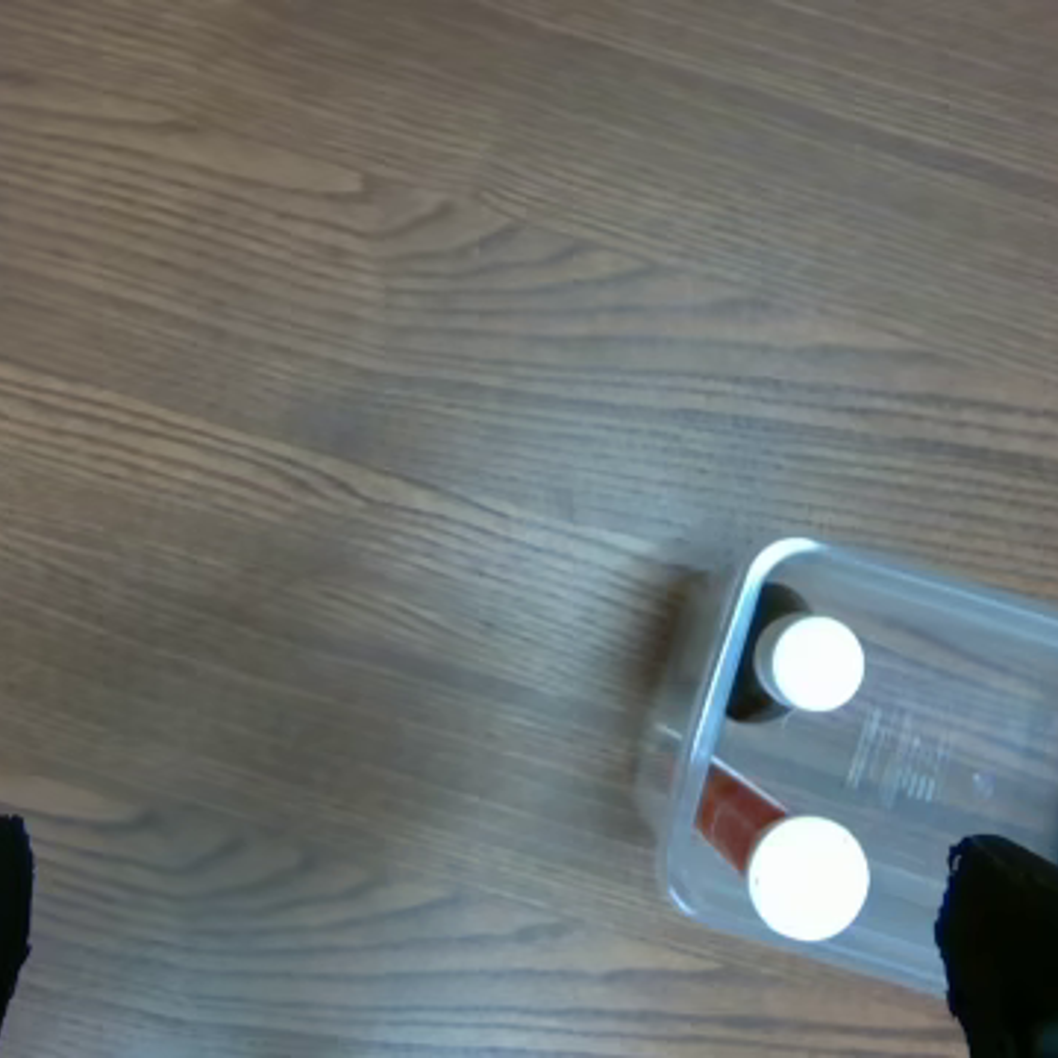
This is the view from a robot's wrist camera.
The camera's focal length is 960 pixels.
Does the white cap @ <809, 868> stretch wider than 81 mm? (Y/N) N
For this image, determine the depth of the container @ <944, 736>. 414 mm
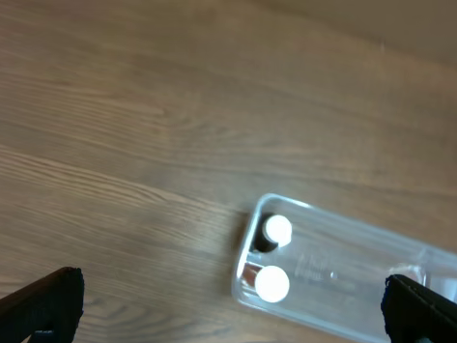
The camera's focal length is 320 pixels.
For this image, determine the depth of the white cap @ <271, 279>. 308 mm
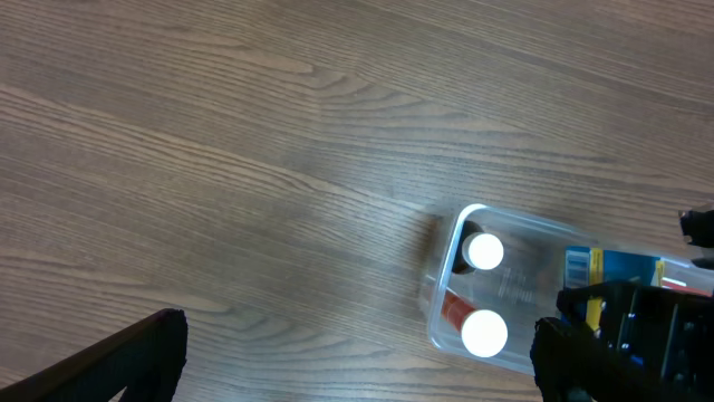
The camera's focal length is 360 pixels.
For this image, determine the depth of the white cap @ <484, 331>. 265 mm
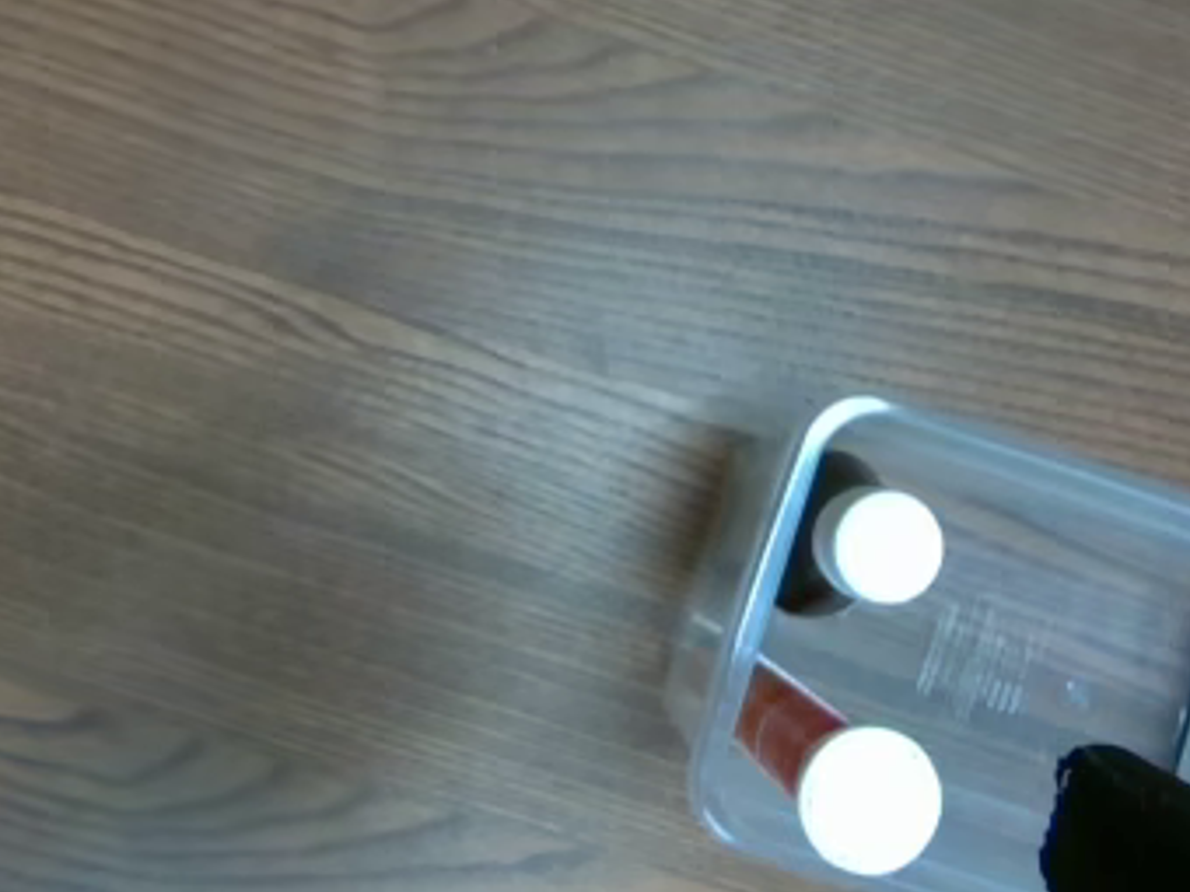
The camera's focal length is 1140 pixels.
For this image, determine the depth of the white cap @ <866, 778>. 267 mm
